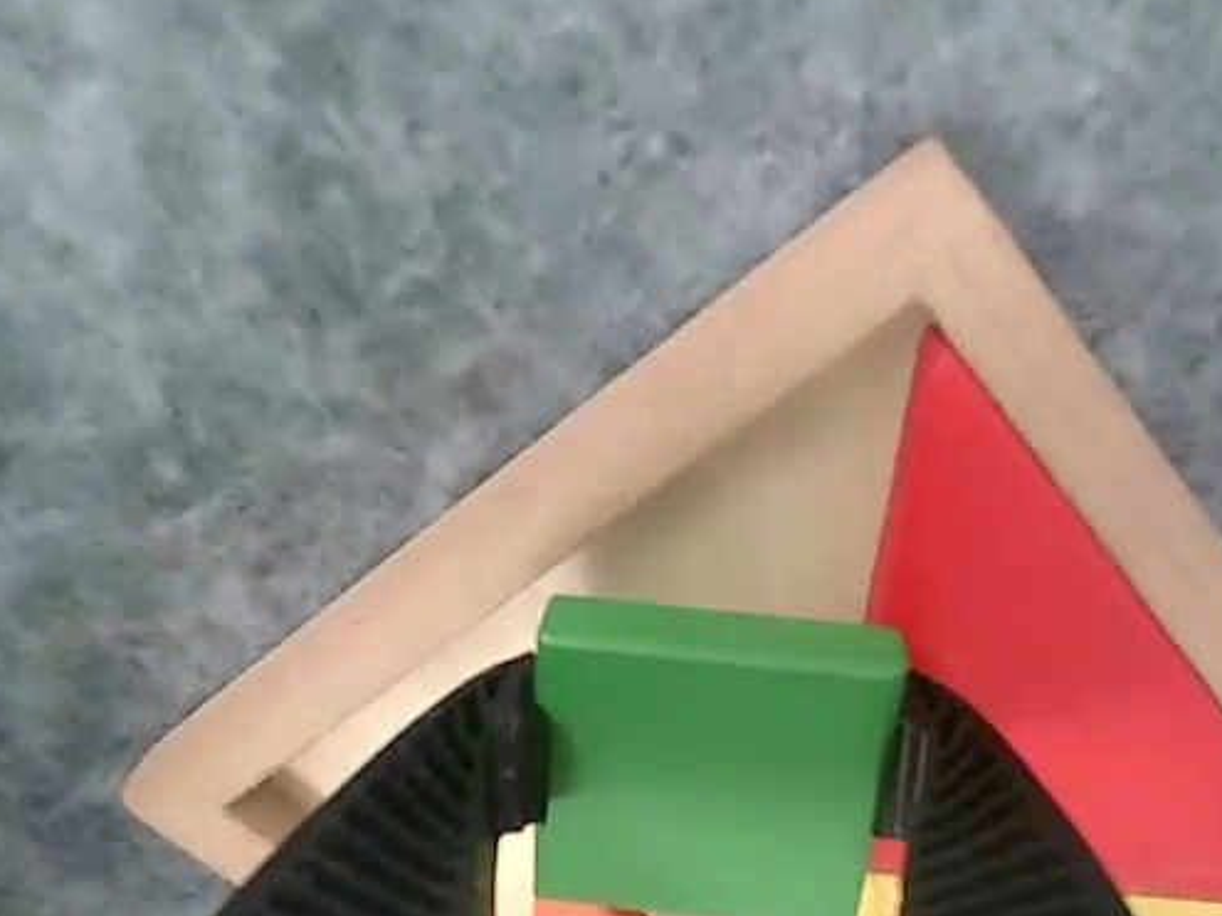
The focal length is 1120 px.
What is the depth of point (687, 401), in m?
0.118
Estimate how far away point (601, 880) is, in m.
0.125
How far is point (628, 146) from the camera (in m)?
0.108
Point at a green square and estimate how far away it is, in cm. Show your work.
Pixel: (722, 736)
Edges: (551, 749), (877, 781)
Size in pixels = √((877 - 551)² + (781 - 749)²) = 328 px
Real size ≈ 3.4 cm
Distance = focal length · real size / size in pixels = 1120 · 3.4 / 328 = 11.6 cm
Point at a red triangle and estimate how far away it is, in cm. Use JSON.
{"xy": [1010, 606], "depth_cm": 12.4}
